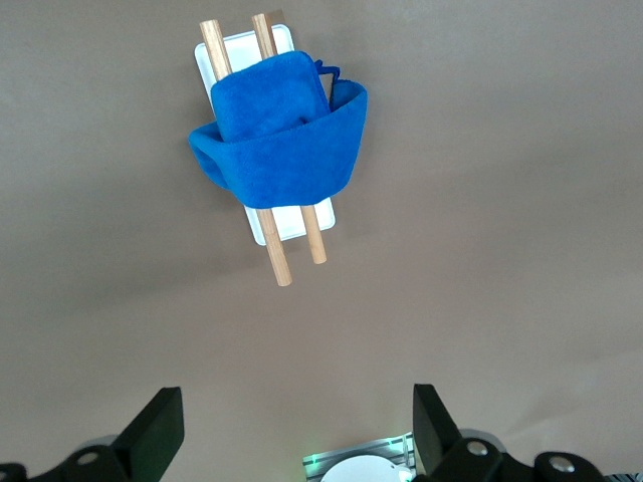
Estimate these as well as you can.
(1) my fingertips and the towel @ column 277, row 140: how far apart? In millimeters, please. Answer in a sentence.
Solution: The towel @ column 277, row 140 sits 230 millimeters from the gripper's fingertips.
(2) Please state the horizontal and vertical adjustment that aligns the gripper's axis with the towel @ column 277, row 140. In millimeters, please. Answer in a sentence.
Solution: To center the towel @ column 277, row 140 on the tool axis, the gripper moves 30 millimeters left and 137 millimeters up.
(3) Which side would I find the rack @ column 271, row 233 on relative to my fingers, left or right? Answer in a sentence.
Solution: Compared with the jaws, the rack @ column 271, row 233 is off to the left.
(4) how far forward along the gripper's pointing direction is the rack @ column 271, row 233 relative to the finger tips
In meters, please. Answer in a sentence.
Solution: To be level with the rack @ column 271, row 233, the gripper must still advance 0.212 meters.
